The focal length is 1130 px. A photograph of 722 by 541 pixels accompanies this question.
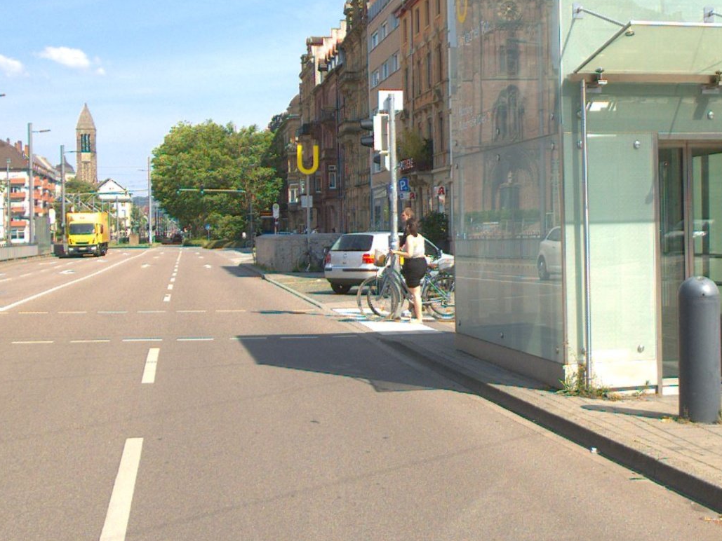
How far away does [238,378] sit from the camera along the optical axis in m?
11.5

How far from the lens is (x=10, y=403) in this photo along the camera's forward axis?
10002 millimetres

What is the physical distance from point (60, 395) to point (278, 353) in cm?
353

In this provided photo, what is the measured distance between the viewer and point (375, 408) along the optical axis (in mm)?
9480

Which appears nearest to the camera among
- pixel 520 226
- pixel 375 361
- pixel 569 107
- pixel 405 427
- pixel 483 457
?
pixel 483 457

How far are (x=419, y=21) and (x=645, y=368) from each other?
6104 cm

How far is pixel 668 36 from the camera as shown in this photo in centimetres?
871

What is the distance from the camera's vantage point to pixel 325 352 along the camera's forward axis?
1366cm

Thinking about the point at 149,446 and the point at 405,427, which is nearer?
the point at 149,446

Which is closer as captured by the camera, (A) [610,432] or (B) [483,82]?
(A) [610,432]

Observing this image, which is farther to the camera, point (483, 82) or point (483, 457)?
point (483, 82)

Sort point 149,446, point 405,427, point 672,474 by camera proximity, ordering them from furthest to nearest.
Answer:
point 405,427 → point 149,446 → point 672,474

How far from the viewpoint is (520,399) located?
9.40 metres

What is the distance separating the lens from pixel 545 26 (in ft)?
32.3

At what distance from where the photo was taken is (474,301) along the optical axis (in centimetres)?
1210

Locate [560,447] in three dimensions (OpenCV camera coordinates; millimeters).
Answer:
(1369, 1160, 7774)

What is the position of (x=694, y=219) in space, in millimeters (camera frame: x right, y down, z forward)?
(3049, -442, 10182)

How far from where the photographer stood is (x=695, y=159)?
36.5 ft

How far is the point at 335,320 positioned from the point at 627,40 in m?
10.6

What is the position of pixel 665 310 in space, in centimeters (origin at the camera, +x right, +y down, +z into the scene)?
(264, 33, 972)

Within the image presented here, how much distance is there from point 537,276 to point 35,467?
470cm

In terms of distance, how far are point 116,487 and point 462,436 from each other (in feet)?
8.39

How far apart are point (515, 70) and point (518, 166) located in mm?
863
